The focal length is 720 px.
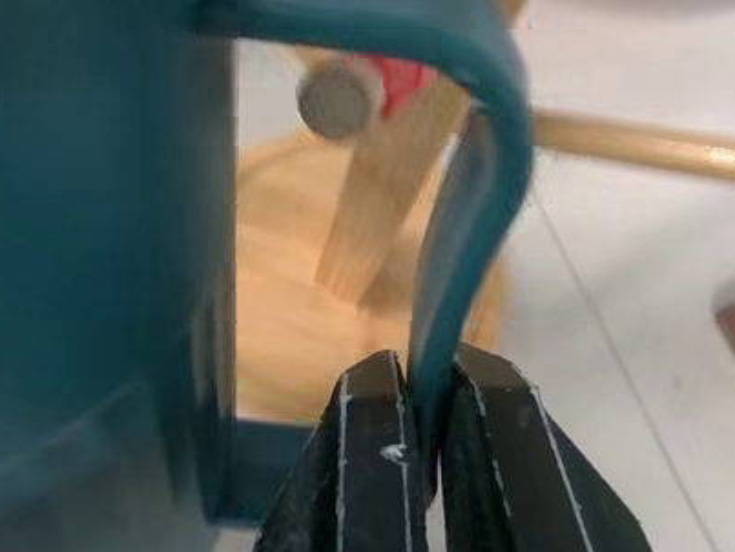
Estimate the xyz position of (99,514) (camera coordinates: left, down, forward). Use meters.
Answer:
(0.030, 0.027, 0.080)

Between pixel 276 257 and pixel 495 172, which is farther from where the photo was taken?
pixel 276 257

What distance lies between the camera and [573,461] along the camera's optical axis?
0.071 m

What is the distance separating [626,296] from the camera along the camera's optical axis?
298 mm

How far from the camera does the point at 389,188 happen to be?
208 mm

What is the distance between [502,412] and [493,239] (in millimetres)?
18

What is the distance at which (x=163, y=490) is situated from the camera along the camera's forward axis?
3.53 inches

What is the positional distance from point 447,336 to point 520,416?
0.038 feet

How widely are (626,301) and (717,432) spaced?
61 millimetres

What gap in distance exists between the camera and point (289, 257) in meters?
0.267

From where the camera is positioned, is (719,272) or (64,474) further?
(719,272)

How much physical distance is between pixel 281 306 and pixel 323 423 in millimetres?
187

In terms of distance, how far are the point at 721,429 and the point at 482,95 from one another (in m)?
0.265

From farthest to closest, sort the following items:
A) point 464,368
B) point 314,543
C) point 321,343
point 321,343, point 464,368, point 314,543

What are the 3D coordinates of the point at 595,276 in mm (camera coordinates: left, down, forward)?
(-93, 0, 298)

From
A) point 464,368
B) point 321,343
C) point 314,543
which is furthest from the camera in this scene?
point 321,343

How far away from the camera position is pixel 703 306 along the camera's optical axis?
30.1 cm

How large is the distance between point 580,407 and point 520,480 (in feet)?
0.731

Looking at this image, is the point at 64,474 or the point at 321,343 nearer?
the point at 64,474

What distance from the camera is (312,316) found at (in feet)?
0.856

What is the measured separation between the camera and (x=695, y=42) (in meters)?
0.348

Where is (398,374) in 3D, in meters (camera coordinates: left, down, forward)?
(-0.004, 0.011, 0.084)

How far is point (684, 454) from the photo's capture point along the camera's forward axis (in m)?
0.277
